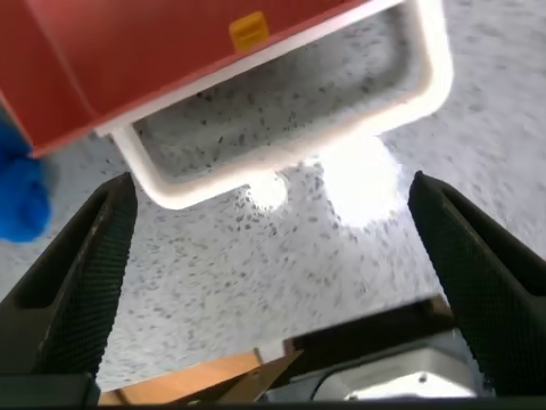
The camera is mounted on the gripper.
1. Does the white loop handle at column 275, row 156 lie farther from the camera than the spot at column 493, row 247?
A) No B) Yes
B
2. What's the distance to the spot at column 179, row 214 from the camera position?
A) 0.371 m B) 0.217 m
B
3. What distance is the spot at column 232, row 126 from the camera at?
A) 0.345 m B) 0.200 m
B
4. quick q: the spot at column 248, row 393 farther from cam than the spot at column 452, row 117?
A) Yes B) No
A
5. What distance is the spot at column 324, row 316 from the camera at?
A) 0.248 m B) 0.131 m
A
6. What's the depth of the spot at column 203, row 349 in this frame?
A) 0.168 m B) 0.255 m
B
